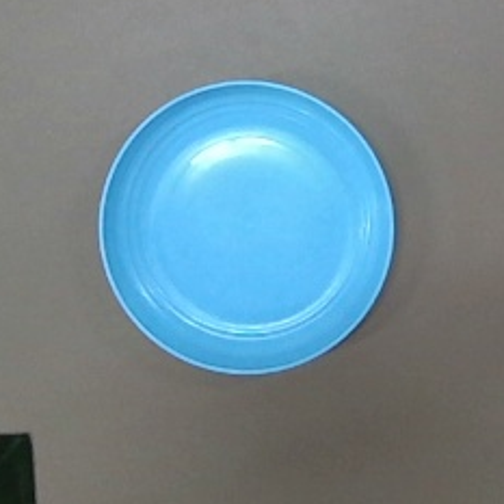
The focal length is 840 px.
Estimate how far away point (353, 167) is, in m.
0.573
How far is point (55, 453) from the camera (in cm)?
58.9
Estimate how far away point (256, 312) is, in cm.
58.0
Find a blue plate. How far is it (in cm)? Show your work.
Location: (249, 230)
Endpoints: (142, 123), (352, 332)
Apparent size = sqrt((352 - 142)^2 + (332 - 123)^2) = 296 px
Real size ≈ 20.0 cm
Depth = focal length * real size / apparent size = 840 * 20.0 / 296 = 56.8 cm
